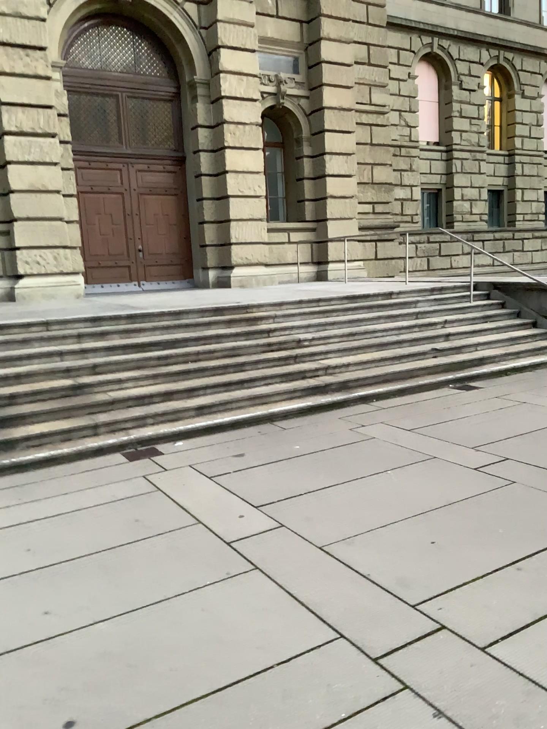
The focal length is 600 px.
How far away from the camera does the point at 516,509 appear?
384cm

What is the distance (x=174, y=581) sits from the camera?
10.3 ft

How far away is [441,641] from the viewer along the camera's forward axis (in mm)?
2537

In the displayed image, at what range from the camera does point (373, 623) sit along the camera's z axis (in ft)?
8.79

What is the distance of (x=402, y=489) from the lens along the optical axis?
14.0ft

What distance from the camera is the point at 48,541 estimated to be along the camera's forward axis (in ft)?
12.3

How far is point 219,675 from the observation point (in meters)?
2.40

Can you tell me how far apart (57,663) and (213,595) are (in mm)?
770

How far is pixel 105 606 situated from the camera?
2.94 meters

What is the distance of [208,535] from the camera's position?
369 centimetres

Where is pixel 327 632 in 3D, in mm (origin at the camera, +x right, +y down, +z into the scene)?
(241, 1201, 2633)

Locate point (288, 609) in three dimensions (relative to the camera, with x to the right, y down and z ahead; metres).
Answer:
(0.07, 1.18, 2.83)

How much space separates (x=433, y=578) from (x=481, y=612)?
347 millimetres

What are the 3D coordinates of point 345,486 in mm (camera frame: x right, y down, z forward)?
(527, 949, 4398)

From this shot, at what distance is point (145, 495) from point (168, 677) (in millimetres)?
2116
